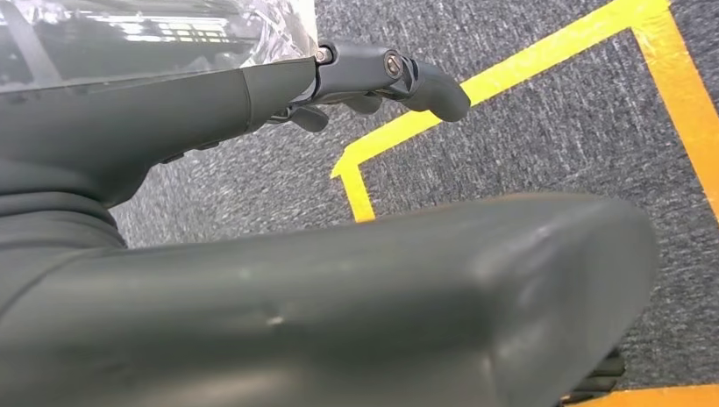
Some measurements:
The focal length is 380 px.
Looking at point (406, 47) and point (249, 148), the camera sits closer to point (406, 47).
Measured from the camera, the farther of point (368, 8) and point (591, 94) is point (368, 8).
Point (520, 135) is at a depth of 41.5cm.
